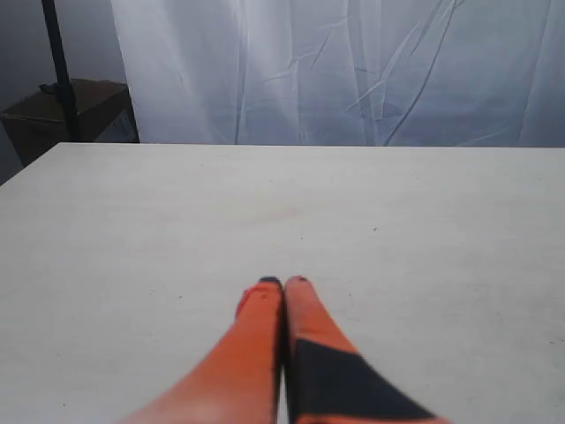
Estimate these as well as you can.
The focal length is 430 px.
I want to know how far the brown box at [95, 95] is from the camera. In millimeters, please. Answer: 922
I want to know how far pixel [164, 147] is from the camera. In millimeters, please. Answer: 698
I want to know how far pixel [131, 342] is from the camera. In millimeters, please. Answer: 353
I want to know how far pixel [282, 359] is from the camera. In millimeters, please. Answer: 102
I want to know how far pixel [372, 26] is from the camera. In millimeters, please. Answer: 731
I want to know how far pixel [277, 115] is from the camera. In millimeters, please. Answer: 807
